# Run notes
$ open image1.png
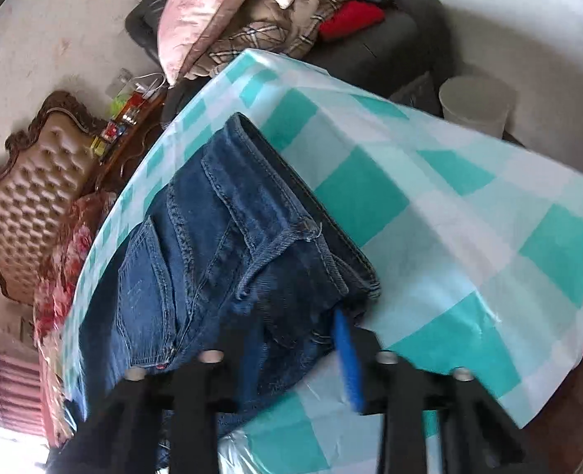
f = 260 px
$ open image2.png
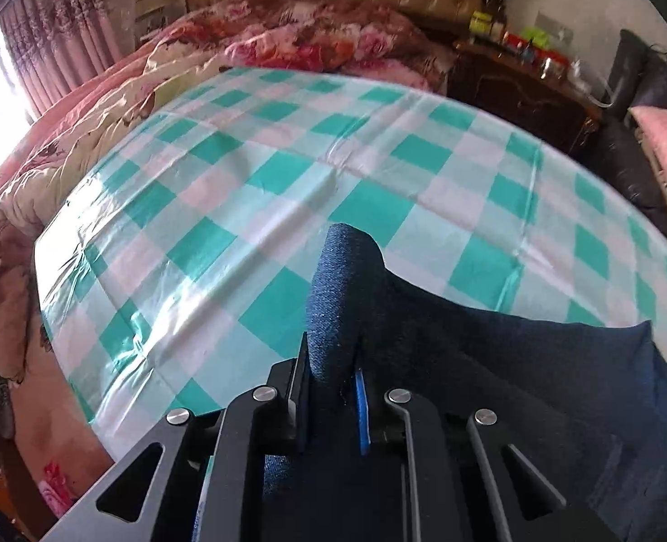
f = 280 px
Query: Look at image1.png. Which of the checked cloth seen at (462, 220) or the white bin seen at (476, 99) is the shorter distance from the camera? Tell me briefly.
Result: The checked cloth, I think.
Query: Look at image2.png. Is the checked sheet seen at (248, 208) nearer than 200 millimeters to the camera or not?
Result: no
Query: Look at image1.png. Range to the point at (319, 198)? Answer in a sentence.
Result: I'd say 169 millimeters.
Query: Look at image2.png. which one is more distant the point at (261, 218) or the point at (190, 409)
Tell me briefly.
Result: Looks like the point at (261, 218).
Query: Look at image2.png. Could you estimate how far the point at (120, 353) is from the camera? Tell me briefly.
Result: Around 191 millimeters.
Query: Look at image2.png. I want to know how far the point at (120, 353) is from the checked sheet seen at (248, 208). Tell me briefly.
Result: Around 186 millimeters.
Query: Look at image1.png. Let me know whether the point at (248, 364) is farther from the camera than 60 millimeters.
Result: yes
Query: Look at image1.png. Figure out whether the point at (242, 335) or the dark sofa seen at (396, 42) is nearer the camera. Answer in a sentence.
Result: The point at (242, 335) is in front.
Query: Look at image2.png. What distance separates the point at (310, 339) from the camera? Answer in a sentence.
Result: That's 111 millimeters.
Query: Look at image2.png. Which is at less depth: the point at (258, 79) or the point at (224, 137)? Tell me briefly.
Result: Going with the point at (224, 137).
